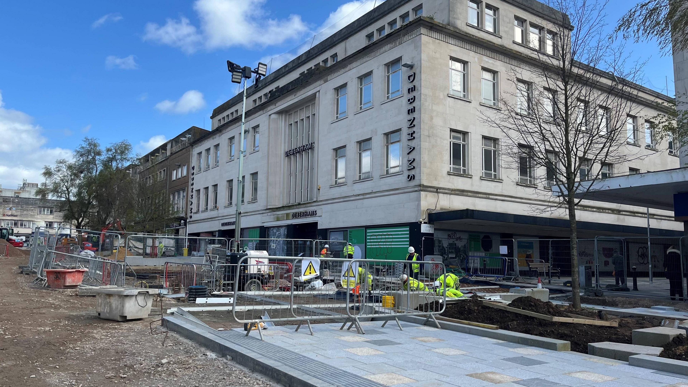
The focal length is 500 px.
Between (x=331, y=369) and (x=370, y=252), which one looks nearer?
(x=331, y=369)

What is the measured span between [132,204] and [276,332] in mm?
44524

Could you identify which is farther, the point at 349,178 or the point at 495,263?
the point at 349,178

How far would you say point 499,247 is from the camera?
24828mm

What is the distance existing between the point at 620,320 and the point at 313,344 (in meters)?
6.01

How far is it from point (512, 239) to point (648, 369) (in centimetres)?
2046

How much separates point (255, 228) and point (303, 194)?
6753mm

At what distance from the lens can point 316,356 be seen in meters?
6.55

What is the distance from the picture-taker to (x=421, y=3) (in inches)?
1171

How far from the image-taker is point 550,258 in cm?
2119

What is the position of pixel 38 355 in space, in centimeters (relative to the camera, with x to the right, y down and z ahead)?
(-427, 227, 703)

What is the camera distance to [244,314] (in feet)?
28.8

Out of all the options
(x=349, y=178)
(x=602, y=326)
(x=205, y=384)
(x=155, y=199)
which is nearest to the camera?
(x=205, y=384)

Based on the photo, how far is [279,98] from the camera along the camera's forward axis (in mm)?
38438

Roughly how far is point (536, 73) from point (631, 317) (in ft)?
22.8

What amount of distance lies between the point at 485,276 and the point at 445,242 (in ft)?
11.4

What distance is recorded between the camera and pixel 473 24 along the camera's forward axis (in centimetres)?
2848

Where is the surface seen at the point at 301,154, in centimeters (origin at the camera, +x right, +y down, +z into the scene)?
(-310, -282, 3656)

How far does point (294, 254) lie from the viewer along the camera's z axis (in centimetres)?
2477

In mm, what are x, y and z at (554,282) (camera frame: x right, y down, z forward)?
(9140, 3857, 21797)

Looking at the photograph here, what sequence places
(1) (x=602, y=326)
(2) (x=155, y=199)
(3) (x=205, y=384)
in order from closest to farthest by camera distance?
(3) (x=205, y=384) < (1) (x=602, y=326) < (2) (x=155, y=199)

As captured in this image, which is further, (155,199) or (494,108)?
(155,199)

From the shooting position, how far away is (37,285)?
17812 mm
